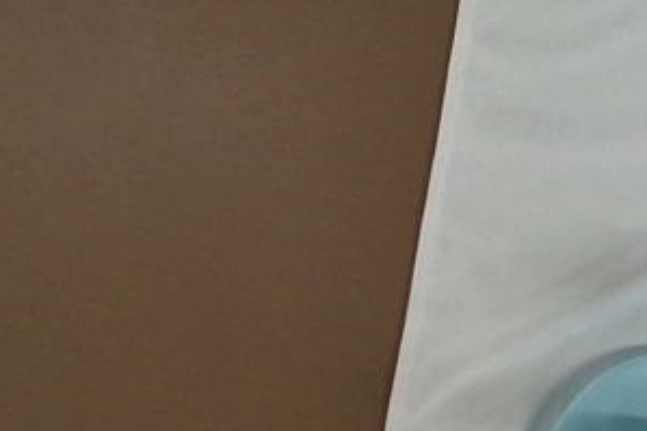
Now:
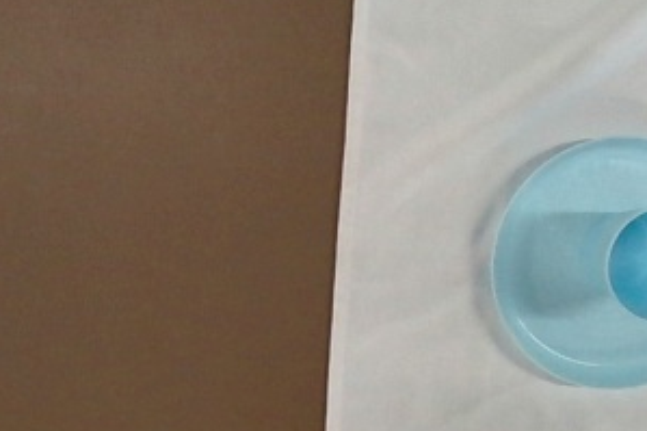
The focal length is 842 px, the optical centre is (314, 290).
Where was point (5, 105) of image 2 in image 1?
[64, 249]
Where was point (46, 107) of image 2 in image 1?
[105, 255]
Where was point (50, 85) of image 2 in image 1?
[112, 234]
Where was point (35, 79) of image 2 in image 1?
[97, 226]
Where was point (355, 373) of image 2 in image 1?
out of view
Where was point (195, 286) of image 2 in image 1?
out of view
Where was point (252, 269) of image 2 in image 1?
out of view
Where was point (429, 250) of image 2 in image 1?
out of view
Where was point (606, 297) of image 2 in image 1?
out of view
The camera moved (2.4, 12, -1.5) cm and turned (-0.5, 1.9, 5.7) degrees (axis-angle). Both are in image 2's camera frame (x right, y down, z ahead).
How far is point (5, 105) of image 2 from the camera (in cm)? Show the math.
In image 1: (64, 249)
Lens distortion: small
With the camera's turn undone = (64, 249) rotated by (0.5, -1.9, -5.7) degrees = (30, 268)
Shift in y = 268 - 105 = 163 px
Pixels from centre = 268 - 290 = -22 px
Depth = (focal length * move down - pixels from centre * move ahead) / shift = (842 * 12 - (-22) * (-1.5)) / 163 = (10104 - 33) / 163 = 10071 / 163 = 61.8 cm
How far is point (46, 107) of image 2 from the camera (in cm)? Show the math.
In image 1: (105, 255)
Lens distortion: small
With the camera's turn undone = (105, 255) rotated by (0.5, -1.9, -5.7) degrees = (72, 270)
Shift in y = 270 - 107 = 163 px
Pixels from centre = 270 - 290 = -20 px
Depth = (focal length * move down - pixels from centre * move ahead) / shift = (842 * 12 - (-20) * (-1.5)) / 163 = (10104 - 30) / 163 = 10074 / 163 = 61.8 cm
